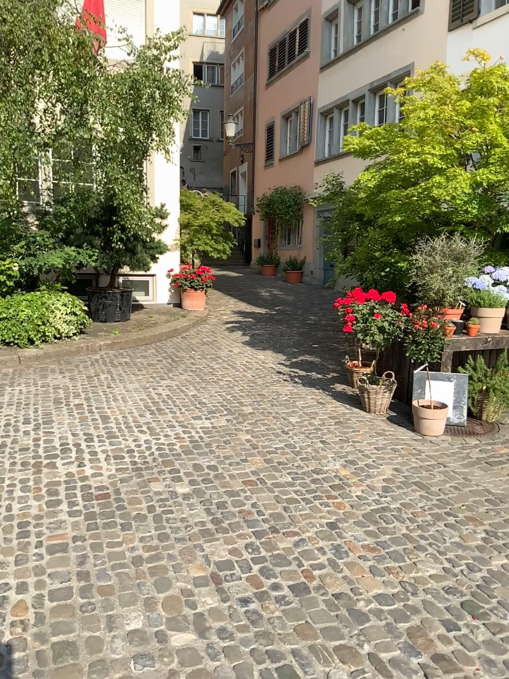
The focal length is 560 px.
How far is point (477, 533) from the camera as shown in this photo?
3055 millimetres

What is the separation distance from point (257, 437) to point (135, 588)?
202cm

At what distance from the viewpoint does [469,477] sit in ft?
12.3

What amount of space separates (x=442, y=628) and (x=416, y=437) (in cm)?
232

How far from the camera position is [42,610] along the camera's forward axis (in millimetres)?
2262

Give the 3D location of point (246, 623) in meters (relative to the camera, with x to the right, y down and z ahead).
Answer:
(-0.04, 1.13, 2.24)

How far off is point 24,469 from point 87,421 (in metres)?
0.96

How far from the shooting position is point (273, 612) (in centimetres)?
231

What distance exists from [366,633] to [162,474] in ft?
5.67

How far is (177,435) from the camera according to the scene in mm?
4316

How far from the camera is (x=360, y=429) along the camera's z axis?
467 cm

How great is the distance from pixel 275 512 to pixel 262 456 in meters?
0.82

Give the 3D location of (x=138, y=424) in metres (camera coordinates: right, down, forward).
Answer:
(-0.94, 0.69, 4.50)

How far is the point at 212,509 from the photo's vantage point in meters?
3.16

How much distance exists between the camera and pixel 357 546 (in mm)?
2855

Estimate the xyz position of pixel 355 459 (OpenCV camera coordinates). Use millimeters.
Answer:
(706, 860, 4000)

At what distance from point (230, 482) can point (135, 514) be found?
0.68m

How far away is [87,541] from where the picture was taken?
2.77 metres
